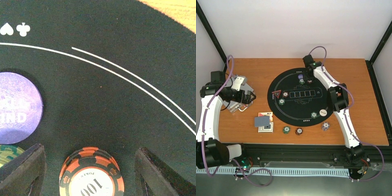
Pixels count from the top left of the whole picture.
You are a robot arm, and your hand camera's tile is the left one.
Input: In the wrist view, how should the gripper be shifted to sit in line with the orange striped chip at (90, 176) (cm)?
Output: You'd go 0.0 cm left and 1.3 cm down.
